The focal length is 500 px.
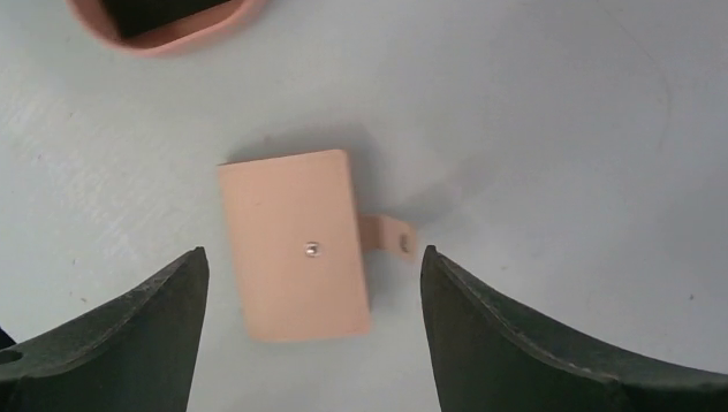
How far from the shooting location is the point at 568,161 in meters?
0.295

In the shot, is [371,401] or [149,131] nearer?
[149,131]

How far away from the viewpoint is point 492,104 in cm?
28.6

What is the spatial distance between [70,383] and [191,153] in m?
0.234

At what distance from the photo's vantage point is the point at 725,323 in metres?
0.318

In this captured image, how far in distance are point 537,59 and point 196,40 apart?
18.3 centimetres

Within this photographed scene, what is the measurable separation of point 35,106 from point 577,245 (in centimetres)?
32.8

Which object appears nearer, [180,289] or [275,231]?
[180,289]

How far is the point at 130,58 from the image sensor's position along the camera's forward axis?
0.269 meters

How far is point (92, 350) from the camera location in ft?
0.240

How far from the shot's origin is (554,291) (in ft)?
1.013

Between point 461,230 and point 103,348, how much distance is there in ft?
0.802

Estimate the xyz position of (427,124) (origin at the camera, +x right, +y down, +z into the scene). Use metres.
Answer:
(0.035, -0.046, 0.286)

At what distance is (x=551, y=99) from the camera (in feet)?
0.943

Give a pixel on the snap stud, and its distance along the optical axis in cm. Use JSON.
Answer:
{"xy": [315, 250], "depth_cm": 26.9}

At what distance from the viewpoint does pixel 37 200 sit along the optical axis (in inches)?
11.07

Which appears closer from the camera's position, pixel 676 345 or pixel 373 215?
pixel 373 215

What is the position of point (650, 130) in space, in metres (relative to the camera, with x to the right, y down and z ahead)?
(0.160, -0.043, 0.294)
